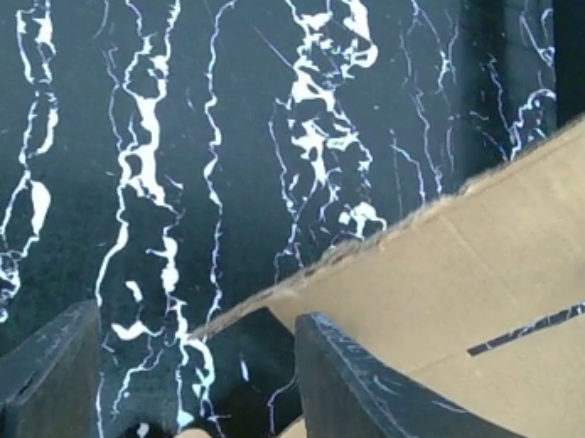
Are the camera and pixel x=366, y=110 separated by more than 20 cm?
Yes
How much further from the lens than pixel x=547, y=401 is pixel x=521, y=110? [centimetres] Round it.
19 cm
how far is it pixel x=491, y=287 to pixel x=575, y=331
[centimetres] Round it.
3 cm
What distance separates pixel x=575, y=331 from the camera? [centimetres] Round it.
25 cm
